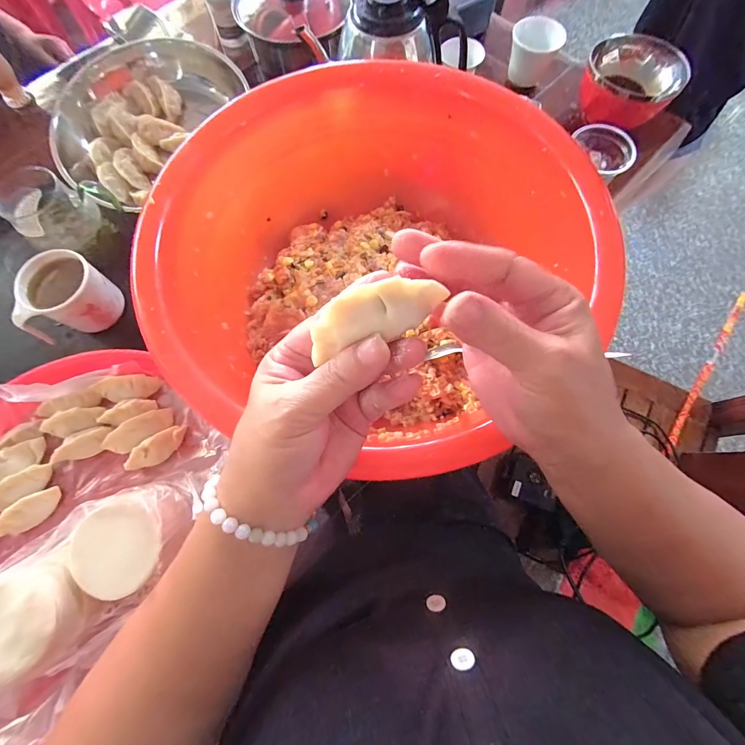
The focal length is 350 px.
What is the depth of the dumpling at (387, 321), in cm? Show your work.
Endpoints: (310, 338), (449, 291)
True span ≈ 7.2 cm
Span in pixels = √((449 - 310)² + (338 - 291)²) = 147 px
Distance = focal length · true span / span in pixels = 350 · 7.2 / 147 = 17.1 cm
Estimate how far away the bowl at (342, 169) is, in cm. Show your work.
Endpoints: (130, 271), (626, 271)
True span ≈ 50.7 cm
Span in pixels = 626 - 130 = 496 px
Distance = focal length · true span / span in pixels = 350 · 50.7 / 496 = 35.8 cm
